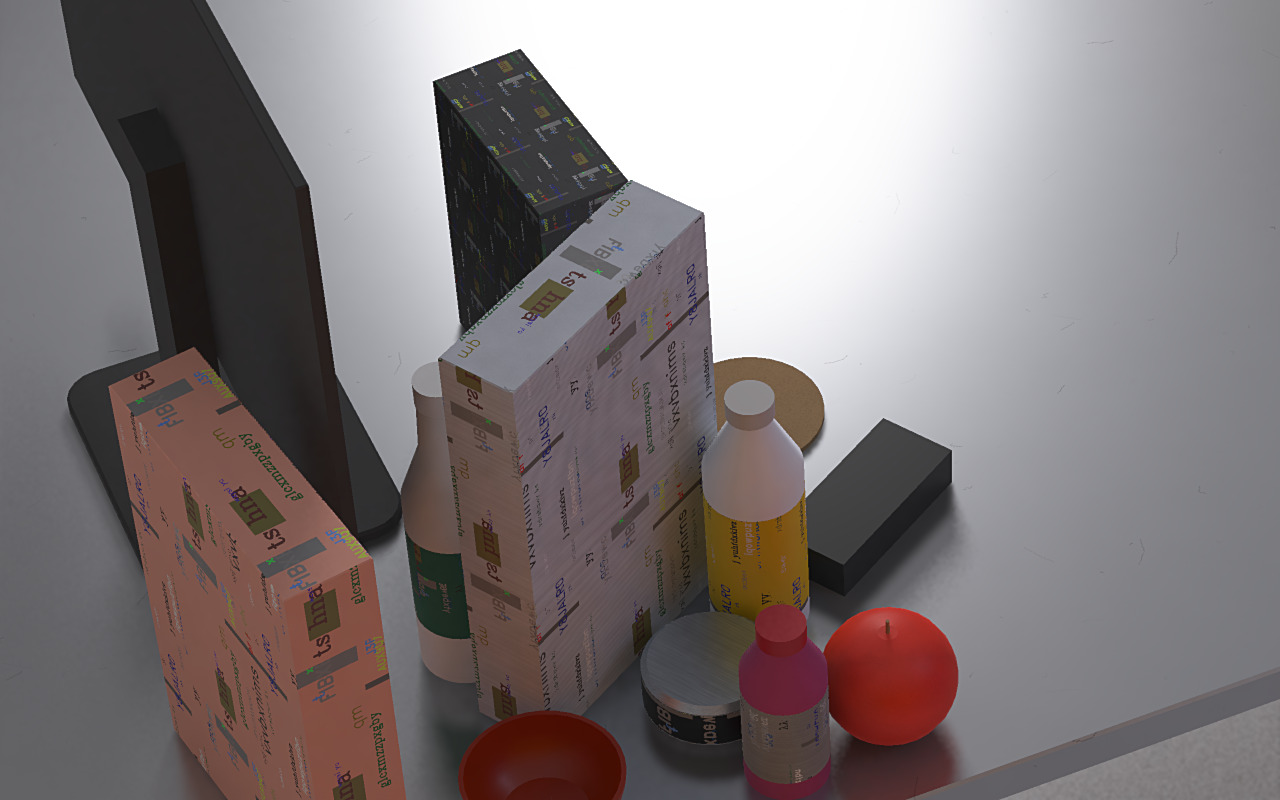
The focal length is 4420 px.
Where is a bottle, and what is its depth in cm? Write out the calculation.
Pixel: (784, 707)
Endpoints: (740, 703), (828, 700)
Span in pixels = sqrt((828 - 740)^2 + (703 - 700)^2) = 88 px
Actual span: about 5.2 cm
Distance = focal length * actual span / span in pixels = 4420 * 5.2 / 88 = 261.2 cm
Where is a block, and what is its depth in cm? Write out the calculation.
Pixel: (871, 502)
Endpoints: (833, 470), (901, 534)
Span in pixels = sqrt((901 - 833)^2 + (534 - 470)^2) = 93 px
Actual span: about 6.0 cm
Distance = focal length * actual span / span in pixels = 4420 * 6.0 / 93 = 285.2 cm
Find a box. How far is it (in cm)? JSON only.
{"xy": [254, 598], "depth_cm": 241.9}
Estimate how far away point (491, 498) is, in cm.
254.5
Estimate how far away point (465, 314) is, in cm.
293.0
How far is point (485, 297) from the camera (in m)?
2.874
